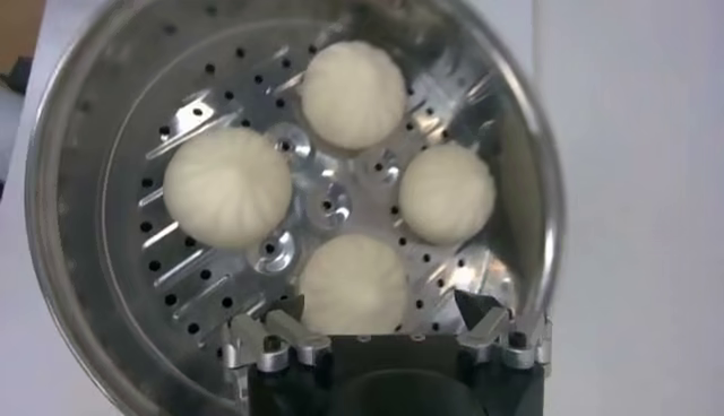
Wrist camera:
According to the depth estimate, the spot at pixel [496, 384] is 13.7 centimetres from the camera.
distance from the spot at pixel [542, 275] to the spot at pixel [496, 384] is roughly 14.1 centimetres
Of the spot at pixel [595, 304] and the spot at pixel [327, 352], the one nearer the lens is the spot at pixel [327, 352].
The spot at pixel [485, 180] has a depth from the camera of 26.9 centimetres.
